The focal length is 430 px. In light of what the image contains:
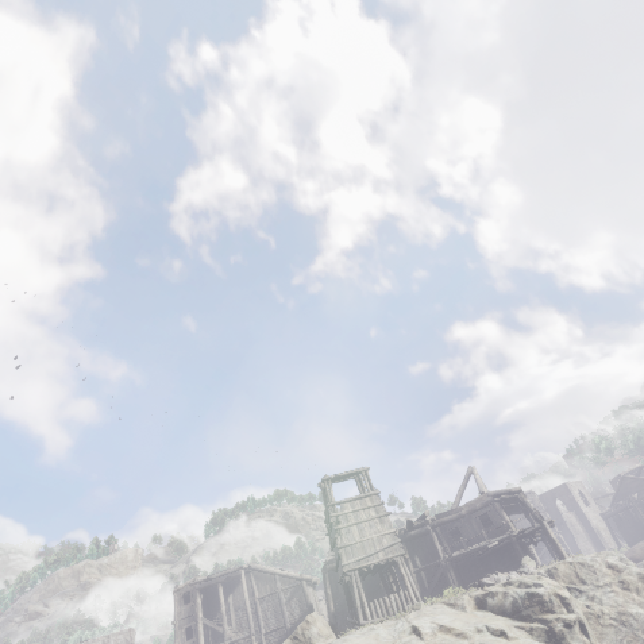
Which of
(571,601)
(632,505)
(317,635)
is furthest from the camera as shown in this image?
(632,505)

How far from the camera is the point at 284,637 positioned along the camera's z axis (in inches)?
1476

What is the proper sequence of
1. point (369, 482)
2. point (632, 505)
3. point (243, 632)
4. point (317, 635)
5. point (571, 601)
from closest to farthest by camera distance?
1. point (571, 601)
2. point (317, 635)
3. point (369, 482)
4. point (243, 632)
5. point (632, 505)

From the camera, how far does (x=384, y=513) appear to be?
25.6 m

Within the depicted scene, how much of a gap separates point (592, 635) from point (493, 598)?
12.8 ft

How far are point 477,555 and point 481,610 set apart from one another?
1028cm

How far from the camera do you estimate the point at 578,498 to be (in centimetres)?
6985

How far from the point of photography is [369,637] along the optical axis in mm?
15726

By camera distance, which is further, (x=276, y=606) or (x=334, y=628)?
(x=276, y=606)

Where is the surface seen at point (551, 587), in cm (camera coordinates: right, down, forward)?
(984, 1154, 1766)

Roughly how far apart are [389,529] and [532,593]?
358 inches

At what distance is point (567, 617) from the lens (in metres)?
16.7

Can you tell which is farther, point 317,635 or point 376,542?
point 376,542

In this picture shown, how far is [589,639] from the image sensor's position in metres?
16.6

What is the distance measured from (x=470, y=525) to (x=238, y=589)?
79.4 ft

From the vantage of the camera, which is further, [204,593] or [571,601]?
[204,593]

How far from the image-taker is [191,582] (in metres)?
39.8

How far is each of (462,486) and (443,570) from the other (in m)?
8.61

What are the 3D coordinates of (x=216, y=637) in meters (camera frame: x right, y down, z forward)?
(-9.67, 29.48, 38.66)

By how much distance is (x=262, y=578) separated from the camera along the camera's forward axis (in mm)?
40893

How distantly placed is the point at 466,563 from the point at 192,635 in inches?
1106

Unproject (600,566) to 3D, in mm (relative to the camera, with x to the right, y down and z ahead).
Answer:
(13334, 11874, 19735)

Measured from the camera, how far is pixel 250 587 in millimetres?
40604
